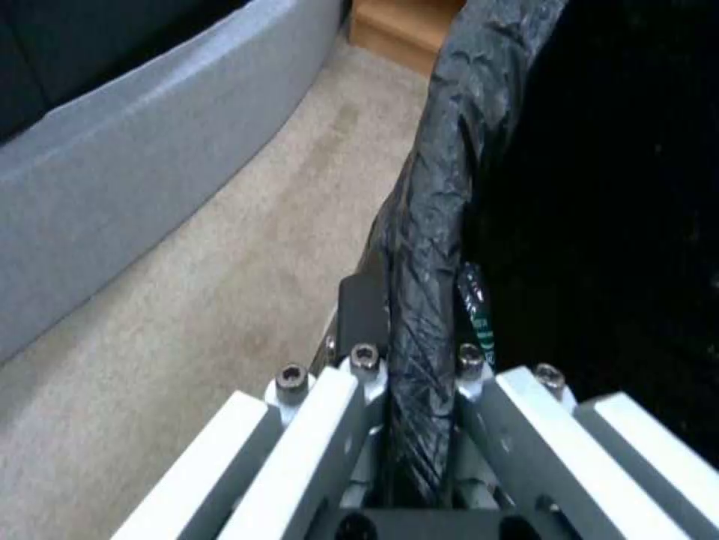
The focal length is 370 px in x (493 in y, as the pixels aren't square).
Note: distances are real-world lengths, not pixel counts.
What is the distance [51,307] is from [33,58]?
8.87 inches

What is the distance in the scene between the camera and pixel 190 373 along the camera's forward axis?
1.545ft

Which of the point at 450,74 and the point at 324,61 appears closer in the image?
the point at 450,74

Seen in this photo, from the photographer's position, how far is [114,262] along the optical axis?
0.505 m

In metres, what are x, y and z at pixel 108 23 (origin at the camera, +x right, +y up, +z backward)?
(-0.286, 0.209, -0.410)

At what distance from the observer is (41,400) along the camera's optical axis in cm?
42.8

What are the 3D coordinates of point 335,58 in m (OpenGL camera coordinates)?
(-0.061, 0.389, -0.899)

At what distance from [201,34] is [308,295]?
0.321 m

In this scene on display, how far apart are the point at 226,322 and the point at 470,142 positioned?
1.546 ft

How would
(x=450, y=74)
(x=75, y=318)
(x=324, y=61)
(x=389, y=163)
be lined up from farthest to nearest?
(x=324, y=61)
(x=389, y=163)
(x=75, y=318)
(x=450, y=74)

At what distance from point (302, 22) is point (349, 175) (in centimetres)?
23.5

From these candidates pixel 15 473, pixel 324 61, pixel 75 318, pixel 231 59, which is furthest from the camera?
pixel 324 61

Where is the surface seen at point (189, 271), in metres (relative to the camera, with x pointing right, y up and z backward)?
(-0.256, -0.002, -0.546)

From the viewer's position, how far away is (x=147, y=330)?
0.491 metres

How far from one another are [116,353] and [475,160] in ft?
1.689

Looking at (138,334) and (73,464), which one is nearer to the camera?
(73,464)

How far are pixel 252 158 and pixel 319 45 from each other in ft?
0.887

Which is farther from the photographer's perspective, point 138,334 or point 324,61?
point 324,61

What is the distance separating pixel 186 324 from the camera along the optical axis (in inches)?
19.84

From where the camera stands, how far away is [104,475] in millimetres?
401

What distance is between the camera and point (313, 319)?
53.6 centimetres

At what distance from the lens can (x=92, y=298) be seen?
500mm

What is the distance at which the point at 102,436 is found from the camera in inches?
16.54
